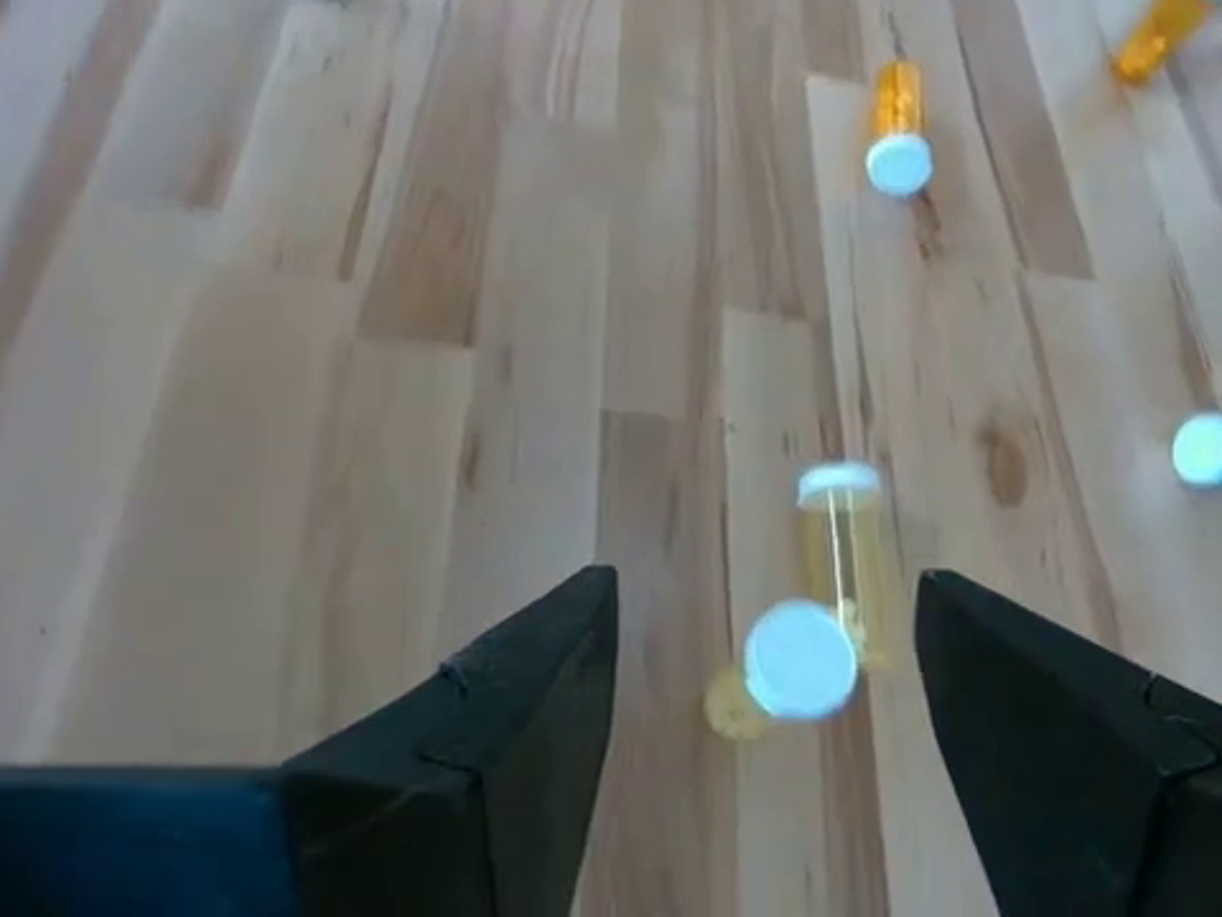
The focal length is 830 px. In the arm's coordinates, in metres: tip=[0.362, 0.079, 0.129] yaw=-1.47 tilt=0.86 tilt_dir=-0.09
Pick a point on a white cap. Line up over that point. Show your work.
White cap: pixel (800, 663)
Where the gripper would land: (638, 766)
Gap right in the image ~ 0.030 m
Gap up in the image ~ 0.015 m
Image right, in the arm's axes = (cos(yaw), sin(yaw)) = (cos(-1.47), sin(-1.47)) = (0.101, -0.995)
Image up, in the arm's axes = (-sin(yaw), cos(yaw)) = (0.995, 0.101)
Move = gap right * image right + gap up * image up = 0.030 * (0.101, -0.995) + 0.015 * (0.995, 0.101) = (0.018, -0.028) m
Target = tip + move = (0.362, 0.079) + (0.018, -0.028) = (0.380, 0.051) m
Length of the move = sqrt(0.018**2 + (-0.028)**2) = 0.033 m
Already lined up (within 0.02 m)? 0.033 >= 0.02, so no
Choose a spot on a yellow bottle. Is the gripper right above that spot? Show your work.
Yellow bottle: pixel (897, 151)
Where the gripper would land: (638, 766)
Gap right in the image ~ 0.096 m
Gap up in the image ~ 0.245 m
Image right, in the arm's axes = (cos(yaw), sin(yaw)) = (cos(-1.47), sin(-1.47)) = (0.101, -0.995)
Image up, in the arm's axes = (-sin(yaw), cos(yaw)) = (0.995, 0.101)
Move = gap right * image right + gap up * image up = 0.096 * (0.101, -0.995) + 0.245 * (0.995, 0.101) = (0.253, -0.071) m
Target = tip + move = (0.362, 0.079) + (0.253, -0.071) = (0.615, 0.008) m
Length of the move = sqrt(0.253**2 + (-0.071)**2) = 0.263 m
Lined up (within 0.02 m)? 0.263 >= 0.02, so no
